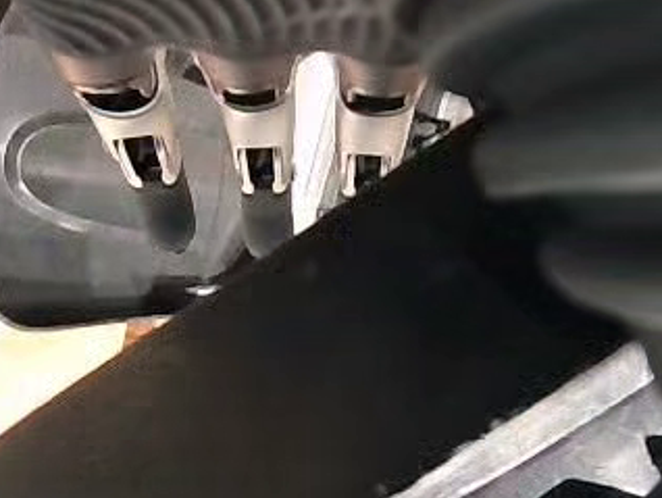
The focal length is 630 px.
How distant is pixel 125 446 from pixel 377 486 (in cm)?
3.1

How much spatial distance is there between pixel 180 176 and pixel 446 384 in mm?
114

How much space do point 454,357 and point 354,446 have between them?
0.014 meters

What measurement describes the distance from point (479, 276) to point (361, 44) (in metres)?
0.032

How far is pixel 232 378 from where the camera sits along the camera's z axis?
7.1 cm

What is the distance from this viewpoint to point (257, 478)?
6.3 cm

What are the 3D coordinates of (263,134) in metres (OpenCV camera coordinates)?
(-0.014, -0.023, 0.138)

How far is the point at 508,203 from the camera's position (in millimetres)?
71

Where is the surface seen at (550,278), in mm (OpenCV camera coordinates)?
(22, 3, 66)

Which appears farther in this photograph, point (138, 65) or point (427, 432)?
point (138, 65)

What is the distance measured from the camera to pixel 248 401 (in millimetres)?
69

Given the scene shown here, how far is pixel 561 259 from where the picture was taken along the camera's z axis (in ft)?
0.211

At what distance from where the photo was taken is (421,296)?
69 millimetres

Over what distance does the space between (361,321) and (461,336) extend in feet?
0.037

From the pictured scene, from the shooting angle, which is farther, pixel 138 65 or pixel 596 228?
pixel 138 65

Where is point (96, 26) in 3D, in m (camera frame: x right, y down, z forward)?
(-0.031, -0.028, 0.088)

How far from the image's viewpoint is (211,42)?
8.6 centimetres

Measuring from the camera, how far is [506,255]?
0.227 ft

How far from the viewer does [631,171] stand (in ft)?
0.186
